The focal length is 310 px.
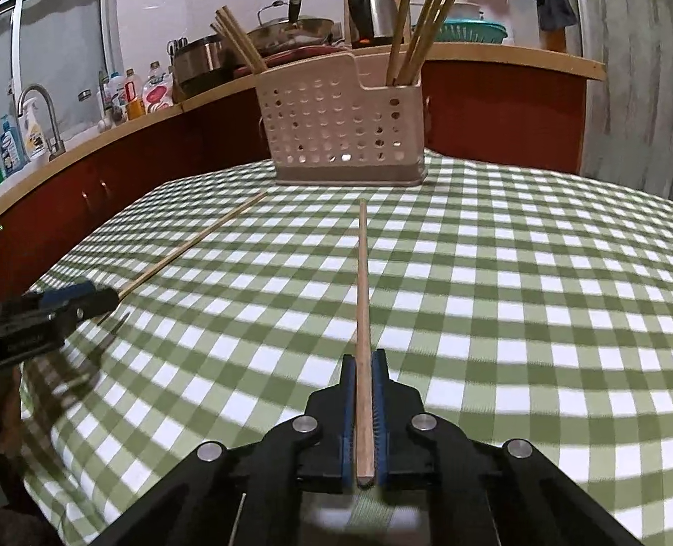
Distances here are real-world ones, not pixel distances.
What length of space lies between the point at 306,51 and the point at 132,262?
0.770 m

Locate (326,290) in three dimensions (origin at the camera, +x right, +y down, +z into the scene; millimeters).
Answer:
(-6, 10, 188)

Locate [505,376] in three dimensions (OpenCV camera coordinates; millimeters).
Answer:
(73, 45, 115)

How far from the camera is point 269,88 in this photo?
0.298m

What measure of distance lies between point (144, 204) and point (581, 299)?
0.630 meters

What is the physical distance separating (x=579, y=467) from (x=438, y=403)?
67 mm

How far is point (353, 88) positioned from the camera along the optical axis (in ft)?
0.856

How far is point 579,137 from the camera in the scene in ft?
1.440

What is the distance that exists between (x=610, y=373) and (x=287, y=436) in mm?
146

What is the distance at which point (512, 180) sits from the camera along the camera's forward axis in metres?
0.294

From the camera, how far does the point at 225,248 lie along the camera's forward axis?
259 millimetres

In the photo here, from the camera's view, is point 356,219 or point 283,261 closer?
point 283,261

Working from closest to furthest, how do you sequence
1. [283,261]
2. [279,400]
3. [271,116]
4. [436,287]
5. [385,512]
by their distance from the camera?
[385,512] < [279,400] < [436,287] < [283,261] < [271,116]

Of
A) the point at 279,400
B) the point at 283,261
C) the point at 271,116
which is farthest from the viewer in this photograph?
the point at 271,116

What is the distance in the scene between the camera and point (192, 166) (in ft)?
3.033

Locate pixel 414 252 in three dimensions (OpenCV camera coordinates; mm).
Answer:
(53, -14, 205)

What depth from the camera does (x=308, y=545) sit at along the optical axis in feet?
0.243

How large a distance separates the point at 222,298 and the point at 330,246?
0.285ft

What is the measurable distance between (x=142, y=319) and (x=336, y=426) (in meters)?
0.185

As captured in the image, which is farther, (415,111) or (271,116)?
(271,116)

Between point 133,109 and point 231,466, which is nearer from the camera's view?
point 231,466

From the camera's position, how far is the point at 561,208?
0.232m

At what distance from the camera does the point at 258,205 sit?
331 millimetres
